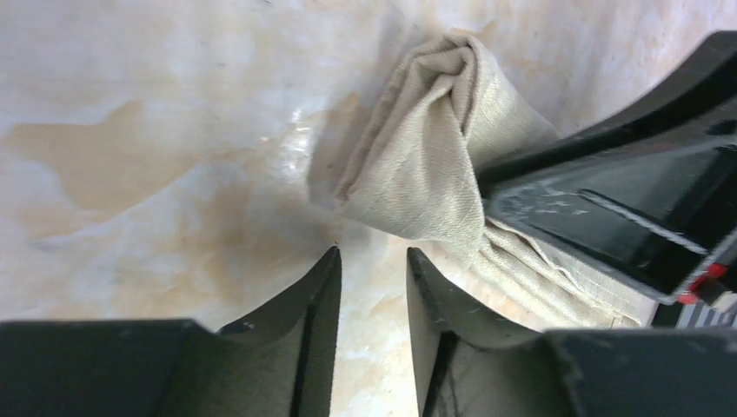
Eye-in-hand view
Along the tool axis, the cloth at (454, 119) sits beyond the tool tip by 28 mm.
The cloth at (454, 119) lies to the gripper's right.
